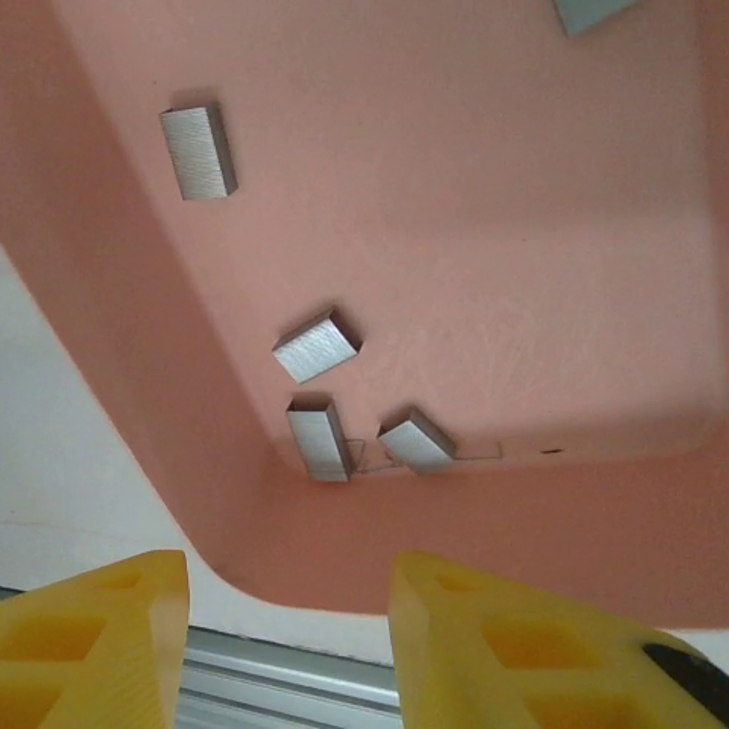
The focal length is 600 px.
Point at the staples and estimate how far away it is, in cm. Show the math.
Pixel: (316, 347)
Edges: (302, 326), (327, 370)
Apparent span = √((327 − 302)² + (370 − 326)²) = 51 px
True span ≈ 1.3 cm
Distance from the camera = focal length × true span / apparent span = 600 × 1.3 / 51 = 15.3 cm
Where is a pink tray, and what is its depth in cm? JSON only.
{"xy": [512, 228], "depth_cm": 12.4}
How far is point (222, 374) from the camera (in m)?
0.164
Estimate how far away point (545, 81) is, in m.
0.108
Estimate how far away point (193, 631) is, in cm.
27.4
